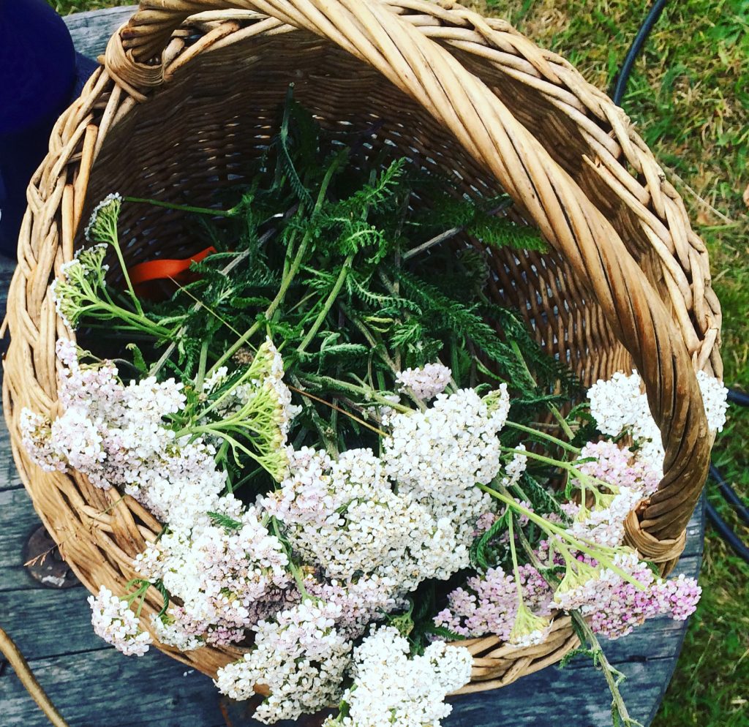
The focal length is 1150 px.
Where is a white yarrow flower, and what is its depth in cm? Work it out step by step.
Location: (118, 624)
Opposite edges: (93, 596), (142, 655)
Apparent size = √((142 − 93)² + (655 − 596)²) = 77 px
Physical size ≈ 3.7 cm
Depth = focal length × physical size ÷ apparent size = 1150 × 3.7 ÷ 77 = 55.3 cm
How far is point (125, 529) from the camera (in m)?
0.58
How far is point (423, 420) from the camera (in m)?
0.55
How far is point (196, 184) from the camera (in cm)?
73.5
